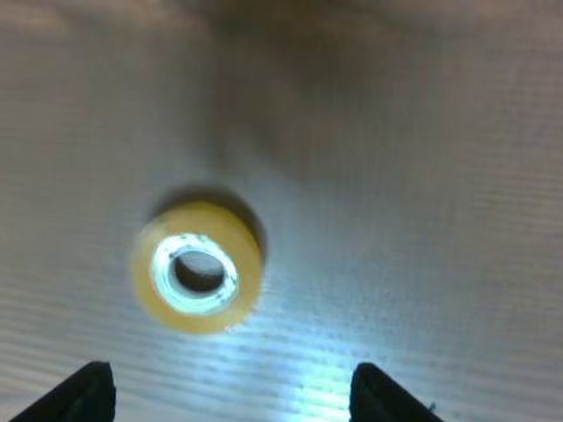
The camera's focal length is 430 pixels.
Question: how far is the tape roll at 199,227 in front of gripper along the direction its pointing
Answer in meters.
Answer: 0.08

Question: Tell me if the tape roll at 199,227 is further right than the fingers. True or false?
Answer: False.

